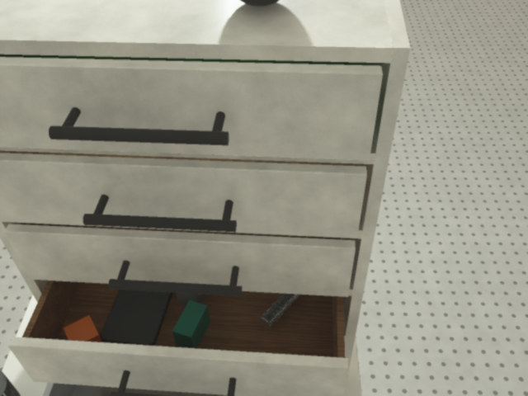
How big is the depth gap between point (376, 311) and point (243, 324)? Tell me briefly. About 103.2 centimeters further away.
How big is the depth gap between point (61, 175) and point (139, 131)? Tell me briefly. About 8.7 centimeters further away.
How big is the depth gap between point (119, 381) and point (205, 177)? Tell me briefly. About 14.0 centimeters further away.
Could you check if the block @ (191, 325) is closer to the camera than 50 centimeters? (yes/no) No.
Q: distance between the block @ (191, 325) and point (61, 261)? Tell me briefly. Looks like 17.3 centimeters.
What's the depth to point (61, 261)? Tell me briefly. Maybe 60.0 centimeters.
